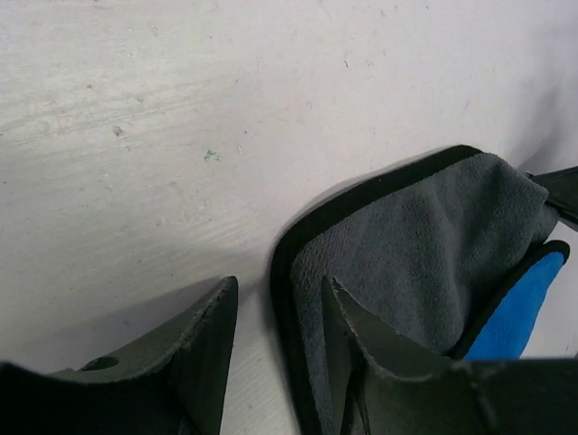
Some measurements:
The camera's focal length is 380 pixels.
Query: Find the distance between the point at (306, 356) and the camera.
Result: The point at (306, 356) sits about 0.172 m away.
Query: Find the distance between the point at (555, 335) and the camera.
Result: The point at (555, 335) sits about 0.409 m away.
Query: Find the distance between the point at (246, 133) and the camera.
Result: The point at (246, 133) sits about 0.152 m away.
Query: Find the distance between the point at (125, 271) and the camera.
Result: The point at (125, 271) sits about 0.128 m away.
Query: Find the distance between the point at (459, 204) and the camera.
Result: The point at (459, 204) sits about 0.242 m away.
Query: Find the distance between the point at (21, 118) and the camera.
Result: The point at (21, 118) sits about 0.108 m away.
